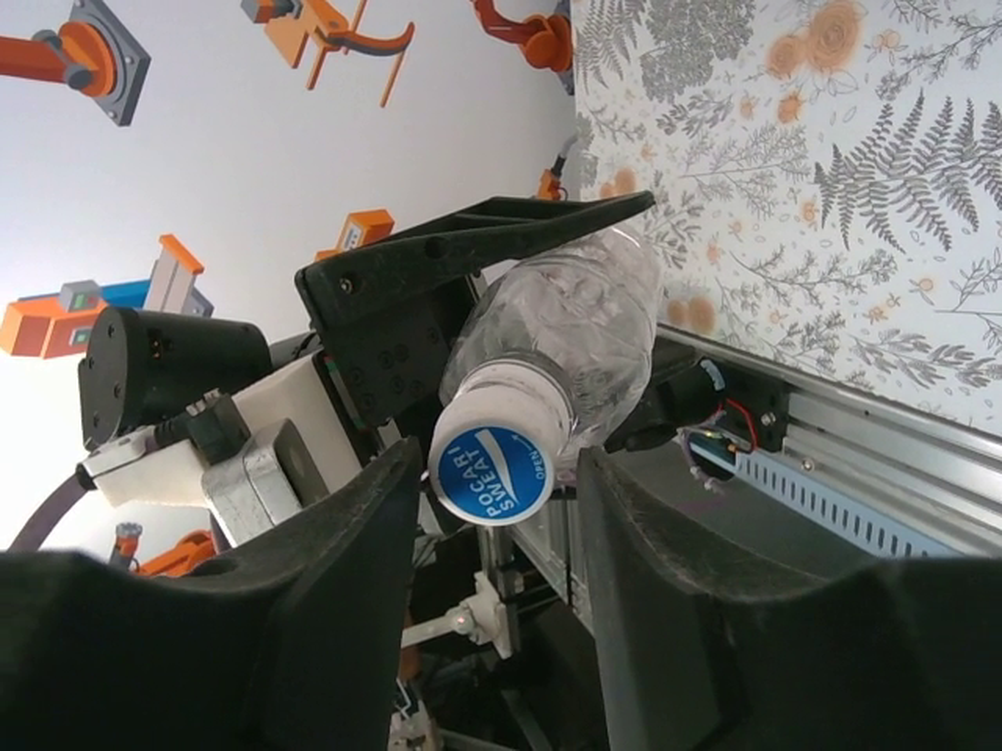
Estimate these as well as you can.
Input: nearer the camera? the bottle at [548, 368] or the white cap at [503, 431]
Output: white cap
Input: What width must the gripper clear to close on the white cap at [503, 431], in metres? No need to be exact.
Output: 0.03
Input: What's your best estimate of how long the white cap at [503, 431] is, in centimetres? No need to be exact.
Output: 4
